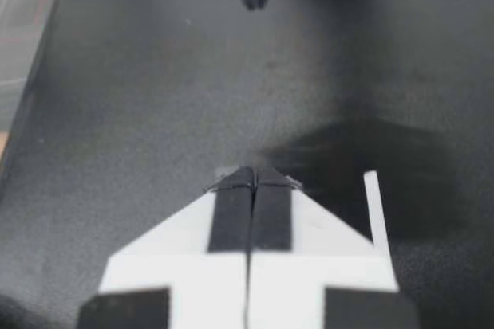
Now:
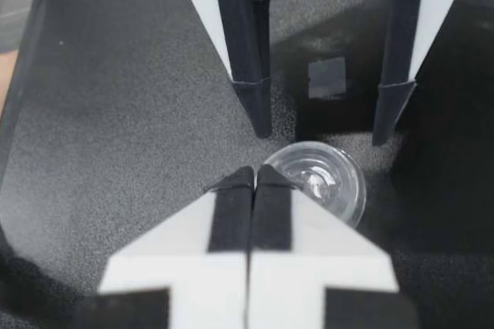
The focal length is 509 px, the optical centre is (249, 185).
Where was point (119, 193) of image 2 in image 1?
[83, 247]
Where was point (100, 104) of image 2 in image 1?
[71, 185]
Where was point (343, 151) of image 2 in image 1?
hidden
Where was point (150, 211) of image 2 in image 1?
[106, 260]
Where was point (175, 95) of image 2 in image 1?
[127, 182]
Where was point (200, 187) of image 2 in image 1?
hidden
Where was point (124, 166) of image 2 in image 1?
[88, 229]
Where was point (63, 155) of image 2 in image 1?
[41, 220]
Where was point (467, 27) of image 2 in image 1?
[312, 151]
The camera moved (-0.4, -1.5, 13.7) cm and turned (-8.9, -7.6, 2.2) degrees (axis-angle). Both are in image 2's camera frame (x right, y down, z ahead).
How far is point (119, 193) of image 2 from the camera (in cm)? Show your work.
Match in image 1: (83, 247)
Lens distortion: small
Without the rotation = (83, 247) rotated by (8.9, 7.6, -2.2) degrees = (157, 172)
Shift in x = 157 - 119 = 38 px
Pixels from centre = 157 - 249 = -92 px
Depth = (focal length * move right - pixels from centre * move ahead) / shift = (509 * (-0.4) - (-92) * 13.7) / 38 = (-203.6 - (-1260.4)) / 38 = 1056.8 / 38 = 27.8 cm
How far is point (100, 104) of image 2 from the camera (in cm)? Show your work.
Match in image 1: (71, 185)
Lens distortion: small
Without the rotation = (71, 185) rotated by (8.9, 7.6, -2.2) degrees = (141, 112)
Shift in x = 141 - 100 = 41 px
Pixels from centre = 141 - 249 = -108 px
Depth = (focal length * move right - pixels from centre * move ahead) / shift = (509 * (-0.4) - (-108) * 13.7) / 41 = (-203.6 - (-1479.6)) / 41 = 1276 / 41 = 31.1 cm
